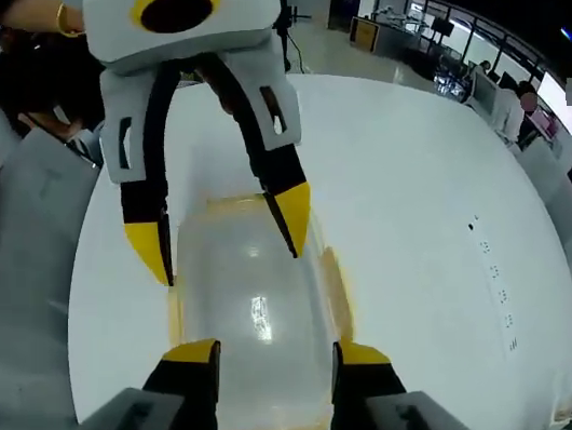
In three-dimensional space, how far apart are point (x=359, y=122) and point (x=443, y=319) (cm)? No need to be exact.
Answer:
35 cm.
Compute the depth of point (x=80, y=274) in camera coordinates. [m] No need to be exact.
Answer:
0.20 m.
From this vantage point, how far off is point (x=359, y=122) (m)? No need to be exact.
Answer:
0.39 m.
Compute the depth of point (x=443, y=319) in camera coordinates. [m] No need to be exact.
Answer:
0.20 m.
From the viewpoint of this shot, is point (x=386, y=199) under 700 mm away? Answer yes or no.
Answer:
Yes.
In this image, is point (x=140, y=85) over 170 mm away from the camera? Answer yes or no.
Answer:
No.
